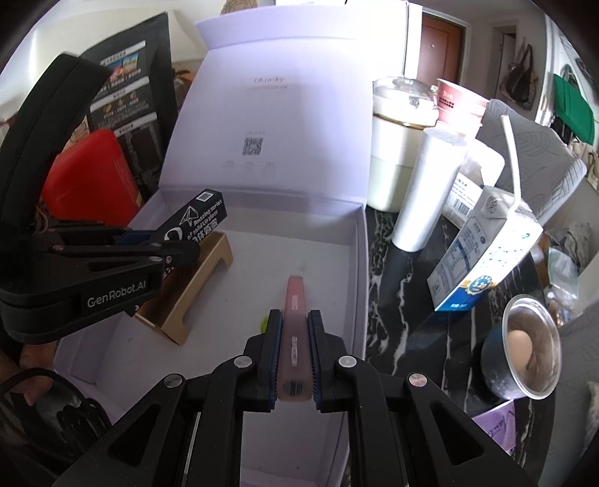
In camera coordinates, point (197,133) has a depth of 21.4 cm.
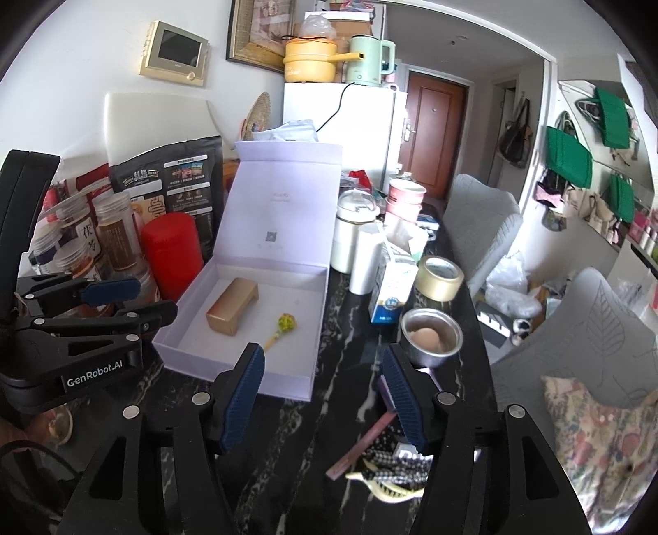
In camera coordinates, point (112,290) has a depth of 14.7 cm.
